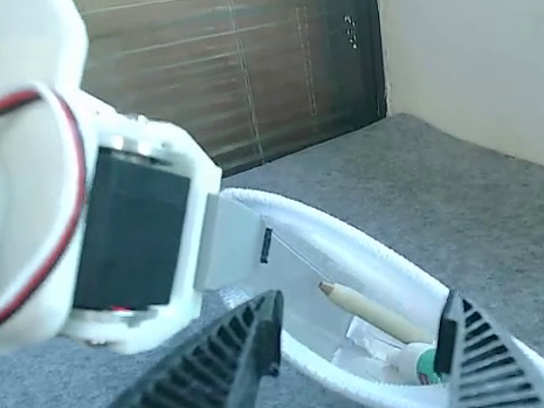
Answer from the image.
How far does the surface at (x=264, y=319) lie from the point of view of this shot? about 11.8 cm
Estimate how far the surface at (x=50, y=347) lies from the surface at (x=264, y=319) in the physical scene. about 36.9 cm
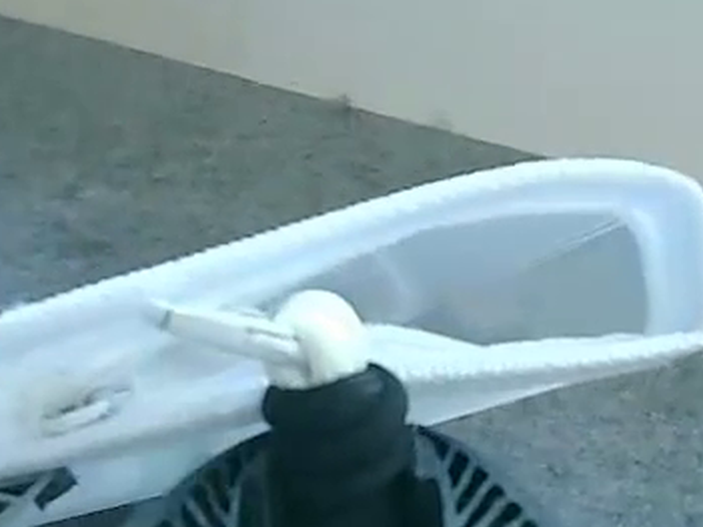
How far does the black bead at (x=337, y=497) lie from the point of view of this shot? about 11.2 cm
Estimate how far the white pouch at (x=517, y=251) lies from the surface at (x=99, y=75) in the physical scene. about 49.5 cm
